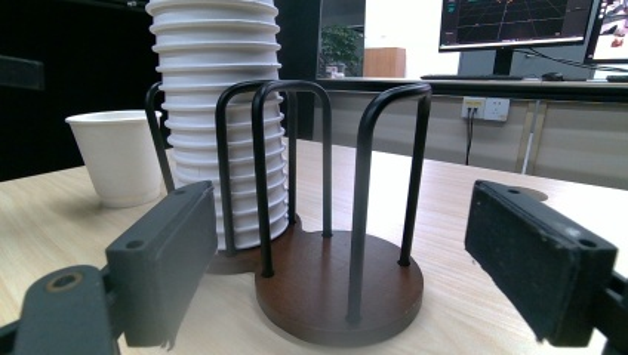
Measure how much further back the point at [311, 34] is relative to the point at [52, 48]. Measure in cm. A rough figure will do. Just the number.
36
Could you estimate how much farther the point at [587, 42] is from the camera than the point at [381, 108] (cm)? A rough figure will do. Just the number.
127
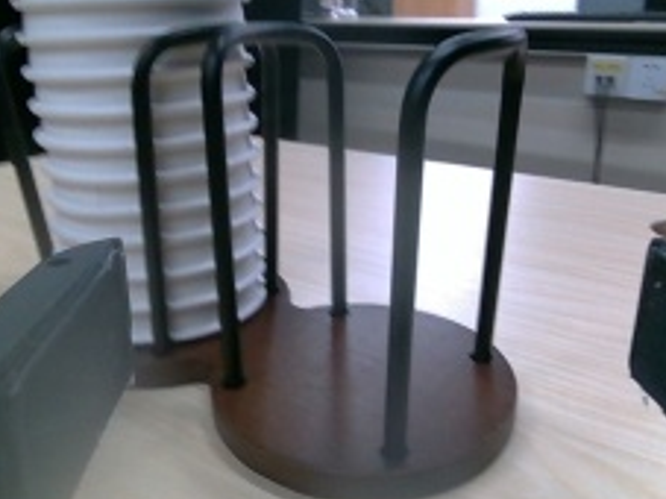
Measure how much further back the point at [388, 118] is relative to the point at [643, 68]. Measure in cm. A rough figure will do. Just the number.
37
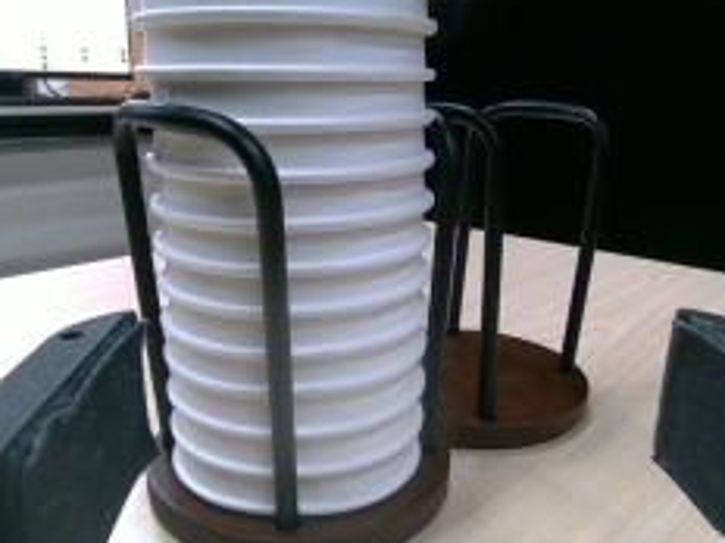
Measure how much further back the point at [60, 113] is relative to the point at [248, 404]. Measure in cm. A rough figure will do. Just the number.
90
